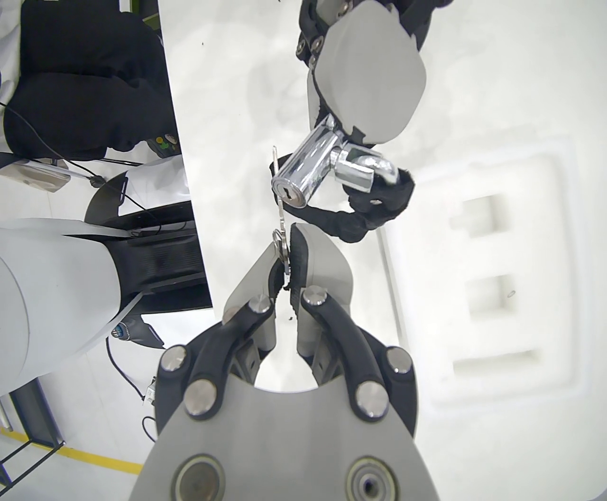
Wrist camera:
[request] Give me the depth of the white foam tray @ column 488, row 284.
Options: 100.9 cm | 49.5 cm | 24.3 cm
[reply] 24.3 cm
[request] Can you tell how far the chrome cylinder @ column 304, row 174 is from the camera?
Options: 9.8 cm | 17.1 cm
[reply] 9.8 cm
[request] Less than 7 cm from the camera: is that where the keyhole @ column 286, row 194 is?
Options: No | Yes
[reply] No
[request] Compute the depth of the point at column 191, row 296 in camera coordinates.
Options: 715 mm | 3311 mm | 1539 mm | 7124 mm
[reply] 715 mm
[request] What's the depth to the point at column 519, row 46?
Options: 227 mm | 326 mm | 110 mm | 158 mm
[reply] 227 mm
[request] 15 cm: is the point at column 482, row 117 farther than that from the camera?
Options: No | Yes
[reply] Yes
